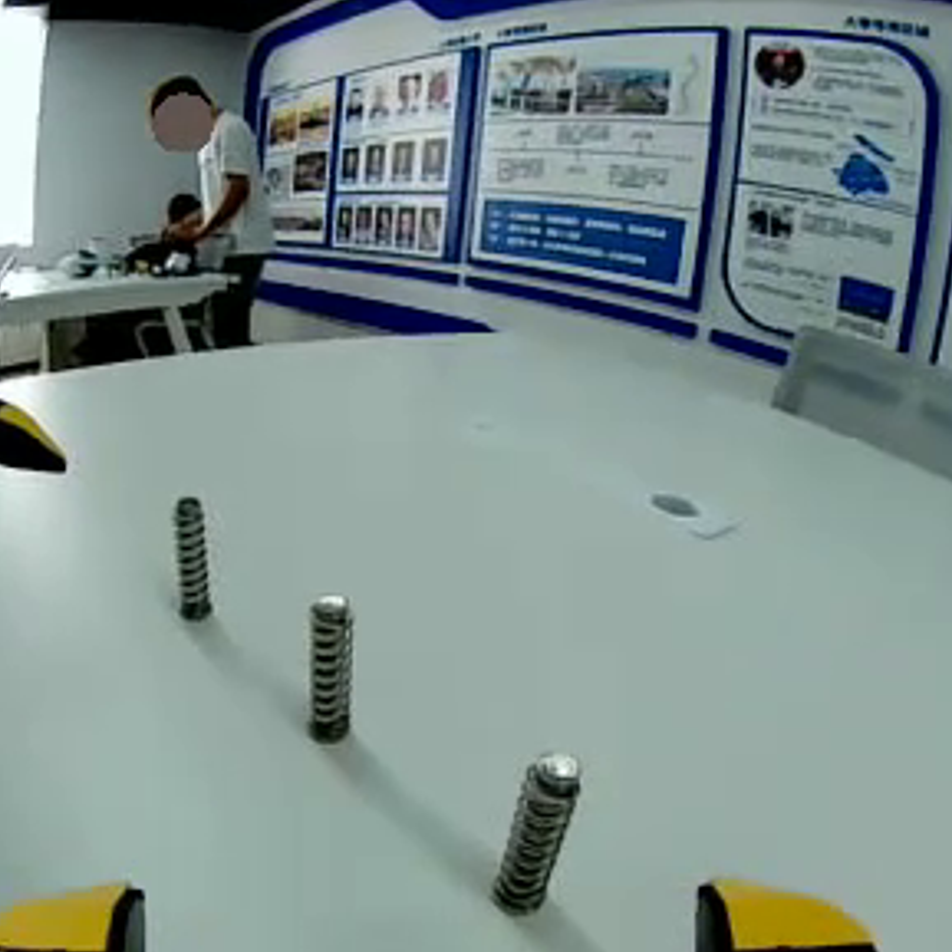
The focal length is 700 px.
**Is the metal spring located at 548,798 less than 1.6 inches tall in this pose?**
no

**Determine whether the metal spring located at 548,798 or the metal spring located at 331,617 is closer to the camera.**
the metal spring located at 548,798

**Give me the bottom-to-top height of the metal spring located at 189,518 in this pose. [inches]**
roughly 2.1 inches

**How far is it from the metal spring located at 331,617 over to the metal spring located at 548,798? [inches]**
roughly 4.0 inches

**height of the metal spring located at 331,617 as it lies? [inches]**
roughly 2.2 inches

